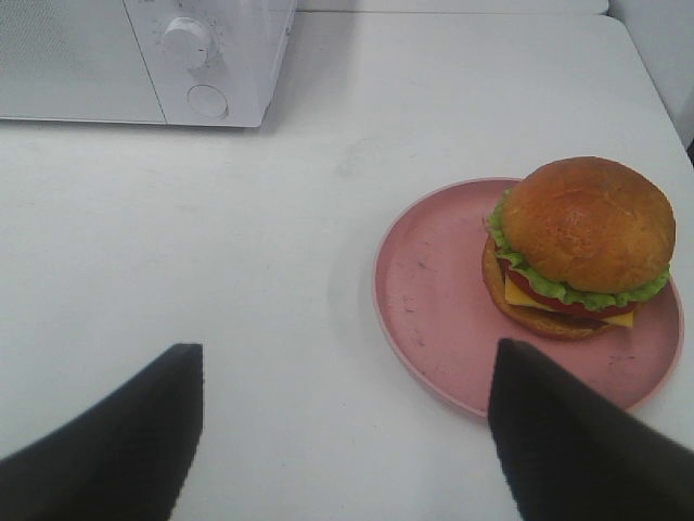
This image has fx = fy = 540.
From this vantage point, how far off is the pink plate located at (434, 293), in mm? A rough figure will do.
377
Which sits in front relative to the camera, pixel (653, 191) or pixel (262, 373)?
pixel (653, 191)
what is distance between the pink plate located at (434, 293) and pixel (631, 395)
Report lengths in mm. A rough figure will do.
131
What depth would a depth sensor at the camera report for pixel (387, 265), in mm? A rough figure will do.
379
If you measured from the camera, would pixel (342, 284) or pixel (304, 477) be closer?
pixel (304, 477)
